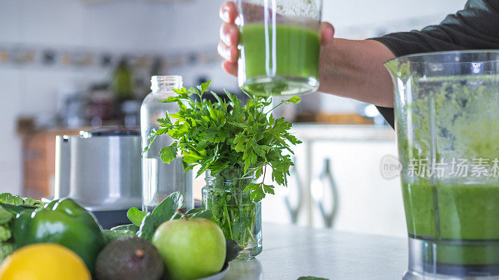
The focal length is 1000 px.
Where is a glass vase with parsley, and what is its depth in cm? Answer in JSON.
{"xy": [230, 155], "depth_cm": 121.2}
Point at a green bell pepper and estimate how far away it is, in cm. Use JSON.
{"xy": [61, 229], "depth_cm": 101.1}
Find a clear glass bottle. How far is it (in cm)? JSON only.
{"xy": [152, 160], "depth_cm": 138.0}
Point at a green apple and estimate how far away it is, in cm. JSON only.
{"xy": [190, 248], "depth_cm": 104.2}
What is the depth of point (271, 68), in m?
1.071
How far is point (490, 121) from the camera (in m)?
1.035
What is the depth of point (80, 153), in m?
1.510
